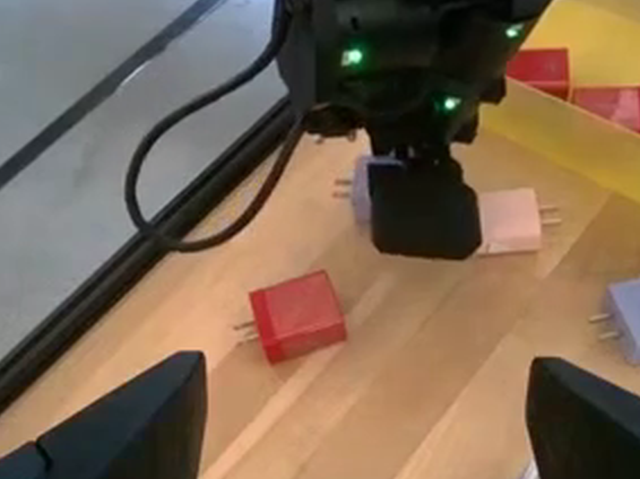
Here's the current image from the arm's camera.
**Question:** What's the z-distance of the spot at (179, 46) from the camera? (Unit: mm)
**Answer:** 2106 millimetres

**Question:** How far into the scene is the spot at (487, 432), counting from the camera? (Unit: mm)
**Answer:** 434 millimetres

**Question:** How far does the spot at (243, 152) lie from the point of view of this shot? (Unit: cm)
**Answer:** 58.6 centimetres

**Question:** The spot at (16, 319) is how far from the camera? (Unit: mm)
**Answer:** 1606 millimetres

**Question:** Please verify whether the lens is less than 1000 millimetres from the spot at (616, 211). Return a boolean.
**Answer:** True

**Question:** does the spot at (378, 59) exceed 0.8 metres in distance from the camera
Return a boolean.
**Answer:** False

